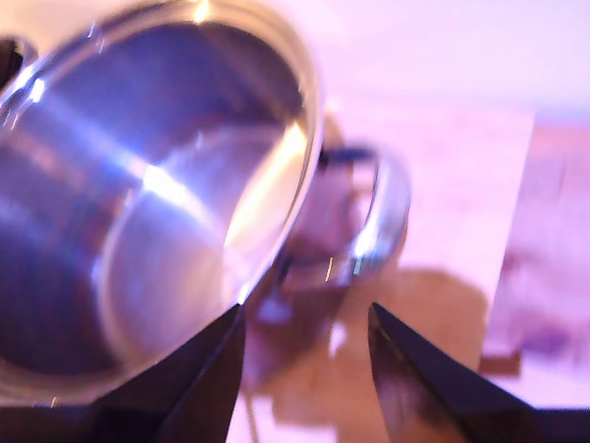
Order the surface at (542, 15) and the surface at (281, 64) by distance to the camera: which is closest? the surface at (281, 64)
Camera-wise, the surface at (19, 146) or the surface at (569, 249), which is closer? the surface at (19, 146)
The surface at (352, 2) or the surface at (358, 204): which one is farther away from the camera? the surface at (352, 2)
